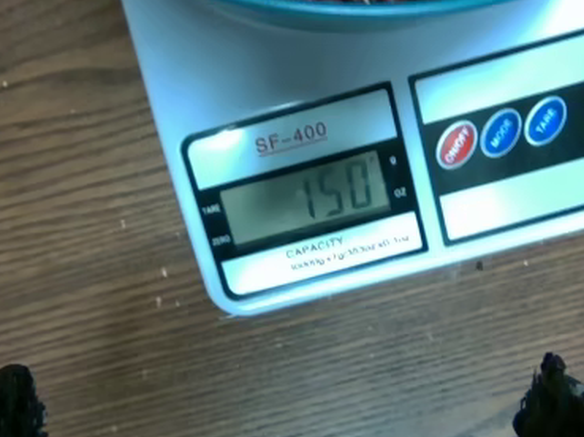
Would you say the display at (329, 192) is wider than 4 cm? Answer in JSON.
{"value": false}
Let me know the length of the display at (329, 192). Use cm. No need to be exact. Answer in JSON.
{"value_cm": 5}
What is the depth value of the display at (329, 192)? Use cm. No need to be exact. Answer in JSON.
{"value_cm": 16}
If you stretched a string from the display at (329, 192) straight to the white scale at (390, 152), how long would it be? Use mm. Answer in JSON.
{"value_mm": 23}
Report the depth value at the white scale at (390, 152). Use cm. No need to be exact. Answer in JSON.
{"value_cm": 16}
